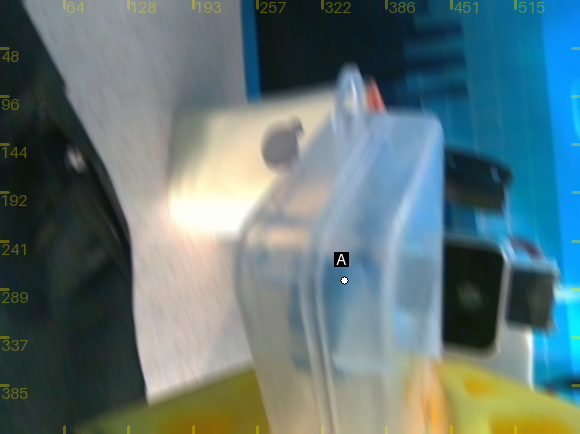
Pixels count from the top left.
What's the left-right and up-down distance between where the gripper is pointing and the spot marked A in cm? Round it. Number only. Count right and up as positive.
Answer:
(0, 4)
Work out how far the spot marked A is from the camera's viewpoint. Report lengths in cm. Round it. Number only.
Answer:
5
